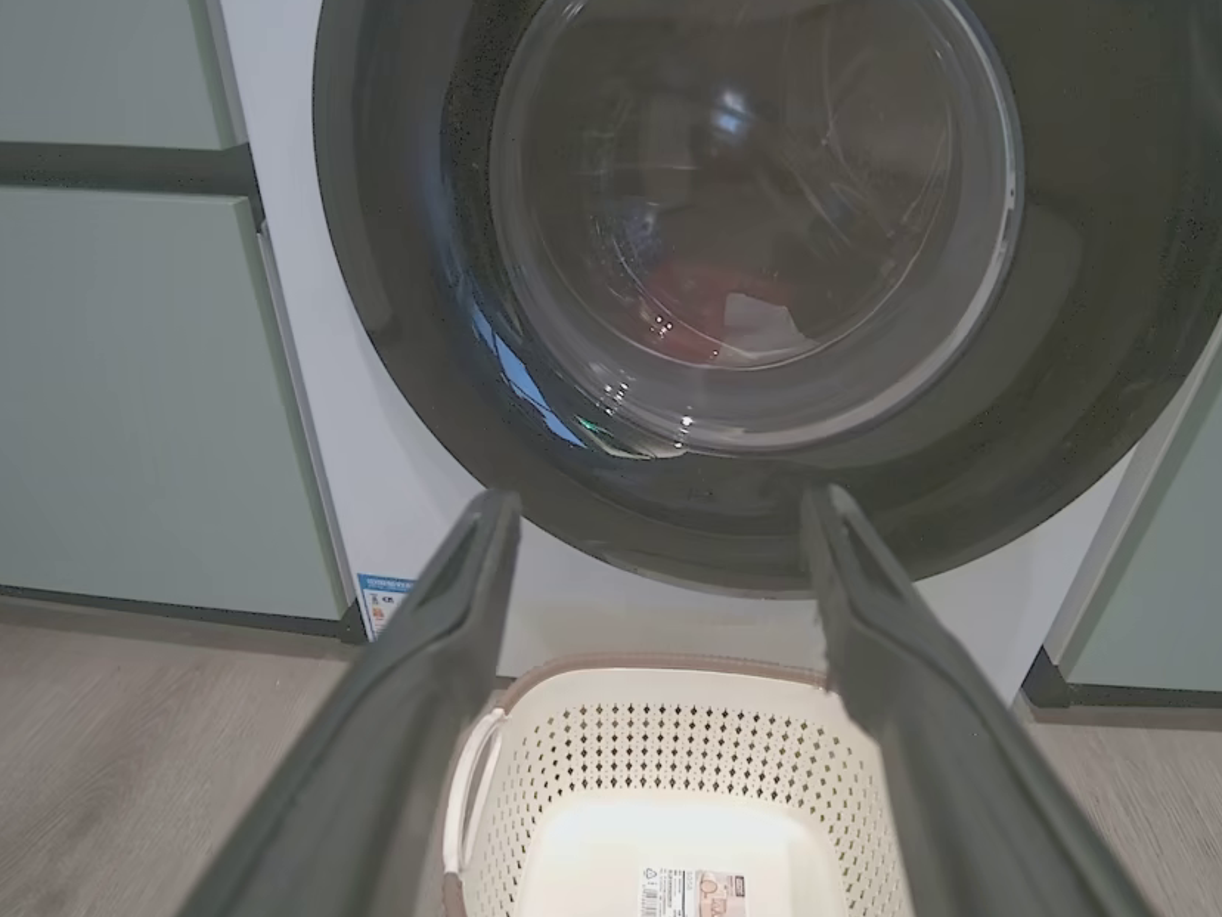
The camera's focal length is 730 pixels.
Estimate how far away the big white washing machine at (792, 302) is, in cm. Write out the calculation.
True size ≈ 56.0 cm
Endpoints: (278, 302), (1219, 302)
Size in the image = 1219 − 278 = 941 px
Depth = focal length × true size / size in the image = 730 × 56.0 / 941 = 43.4 cm
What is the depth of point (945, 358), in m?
0.460
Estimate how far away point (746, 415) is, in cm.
51.7
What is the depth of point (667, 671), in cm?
56.6
